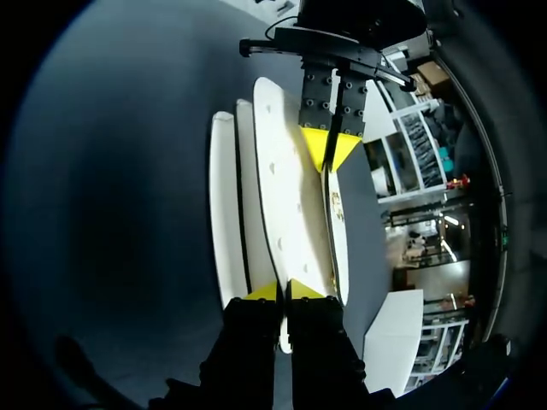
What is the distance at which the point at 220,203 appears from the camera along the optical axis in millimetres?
141

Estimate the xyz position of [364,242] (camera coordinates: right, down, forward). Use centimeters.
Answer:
(19.5, 7.1, 39.9)

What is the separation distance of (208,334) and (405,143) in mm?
2764

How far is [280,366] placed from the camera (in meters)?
0.152

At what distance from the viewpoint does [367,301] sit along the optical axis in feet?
1.226

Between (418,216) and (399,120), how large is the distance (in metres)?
1.408

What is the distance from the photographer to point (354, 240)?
0.349 m

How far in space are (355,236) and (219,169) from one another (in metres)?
0.311

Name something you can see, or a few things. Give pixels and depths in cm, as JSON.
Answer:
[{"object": "bag", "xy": [286, 206], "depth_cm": 12.2}]

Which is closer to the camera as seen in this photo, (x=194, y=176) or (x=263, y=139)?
(x=263, y=139)

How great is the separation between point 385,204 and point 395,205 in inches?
6.99

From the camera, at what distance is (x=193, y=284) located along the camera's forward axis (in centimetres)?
11.6

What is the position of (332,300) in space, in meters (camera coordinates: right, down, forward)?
(0.024, 0.042, 0.078)

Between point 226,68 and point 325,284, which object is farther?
point 226,68

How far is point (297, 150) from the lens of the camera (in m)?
0.145

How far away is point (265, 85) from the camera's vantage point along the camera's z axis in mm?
124

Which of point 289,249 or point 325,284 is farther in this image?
point 325,284

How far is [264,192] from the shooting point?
0.346 feet
